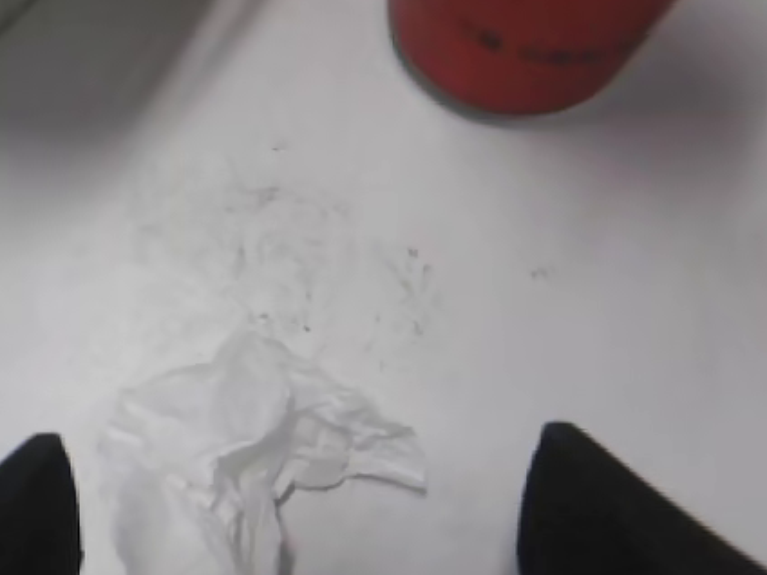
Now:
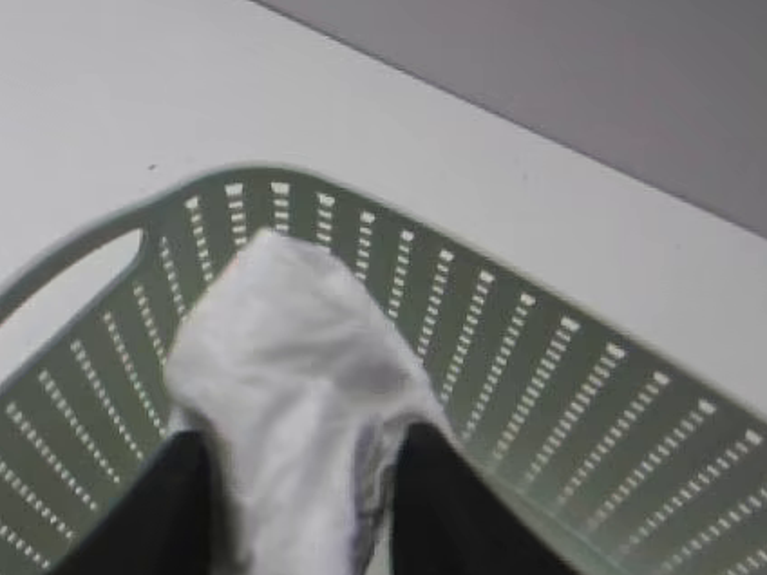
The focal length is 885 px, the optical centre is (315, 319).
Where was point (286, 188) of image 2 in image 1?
out of view
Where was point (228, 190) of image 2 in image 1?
out of view
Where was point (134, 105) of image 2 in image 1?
out of view
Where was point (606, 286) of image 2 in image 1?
out of view
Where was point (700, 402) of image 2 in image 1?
out of view
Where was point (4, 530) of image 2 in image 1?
out of view
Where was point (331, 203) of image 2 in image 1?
out of view
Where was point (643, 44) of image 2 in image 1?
out of view
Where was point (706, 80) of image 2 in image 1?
out of view
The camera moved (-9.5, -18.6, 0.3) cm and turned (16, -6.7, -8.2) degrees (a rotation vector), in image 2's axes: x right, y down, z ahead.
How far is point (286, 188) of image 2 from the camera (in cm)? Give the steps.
Same point in image 1: out of view, so can't triangulate
Depth by eye ≈ 22.0 cm
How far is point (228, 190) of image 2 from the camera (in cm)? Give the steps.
Same point in image 1: out of view, so can't triangulate
Depth by eye ≈ 21.9 cm
